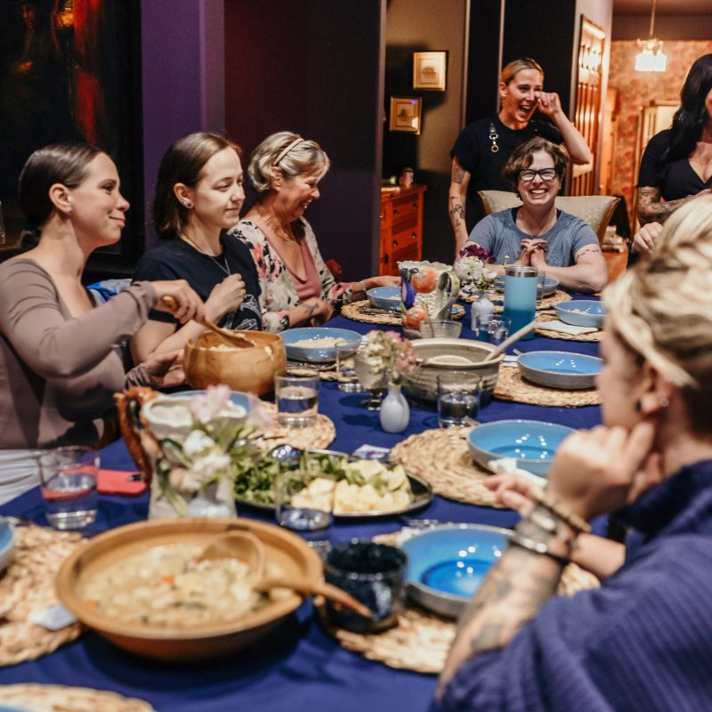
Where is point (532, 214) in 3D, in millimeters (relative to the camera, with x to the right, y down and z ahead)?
(788, -629, 3887)

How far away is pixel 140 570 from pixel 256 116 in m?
4.26

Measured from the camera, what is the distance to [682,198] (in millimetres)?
3938

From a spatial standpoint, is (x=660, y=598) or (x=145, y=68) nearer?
(x=660, y=598)

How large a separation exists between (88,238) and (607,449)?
1563mm

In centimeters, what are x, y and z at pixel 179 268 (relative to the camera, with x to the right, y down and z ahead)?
(-53, -26, 259)

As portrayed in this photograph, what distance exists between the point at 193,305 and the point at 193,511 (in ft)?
2.68

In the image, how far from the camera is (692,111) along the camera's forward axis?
3.83 metres

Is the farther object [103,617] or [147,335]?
[147,335]

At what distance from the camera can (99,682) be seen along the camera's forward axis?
3.17ft

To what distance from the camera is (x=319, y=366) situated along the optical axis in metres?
2.34

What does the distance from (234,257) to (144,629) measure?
81.0 inches

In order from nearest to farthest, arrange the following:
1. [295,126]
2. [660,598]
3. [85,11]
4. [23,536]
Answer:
1. [660,598]
2. [23,536]
3. [85,11]
4. [295,126]

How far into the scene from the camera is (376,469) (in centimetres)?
145

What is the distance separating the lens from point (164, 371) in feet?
7.18

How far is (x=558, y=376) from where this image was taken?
2156mm

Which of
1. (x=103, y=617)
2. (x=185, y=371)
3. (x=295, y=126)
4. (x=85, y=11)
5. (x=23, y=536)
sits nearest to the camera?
(x=103, y=617)

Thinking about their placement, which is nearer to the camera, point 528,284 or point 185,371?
point 185,371

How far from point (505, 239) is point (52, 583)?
309 centimetres

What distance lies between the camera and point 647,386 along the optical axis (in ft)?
2.90

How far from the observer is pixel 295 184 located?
3.15 metres

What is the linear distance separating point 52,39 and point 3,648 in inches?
127

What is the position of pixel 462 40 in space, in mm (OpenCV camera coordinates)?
(830, -2461, 6801)
